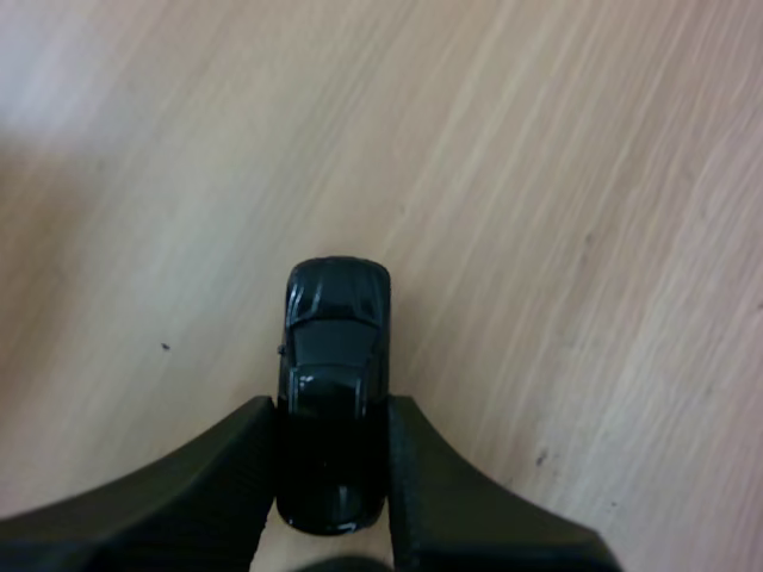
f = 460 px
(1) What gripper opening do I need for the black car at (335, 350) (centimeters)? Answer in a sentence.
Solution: The true width of the black car at (335, 350) is 2.6 centimeters.
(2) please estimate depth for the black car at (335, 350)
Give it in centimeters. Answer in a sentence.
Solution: The z-distance from the camera to the black car at (335, 350) is 11.0 centimeters.
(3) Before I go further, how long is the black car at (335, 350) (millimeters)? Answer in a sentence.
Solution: Measured end to end, the black car at (335, 350) is approximately 67 millimeters.
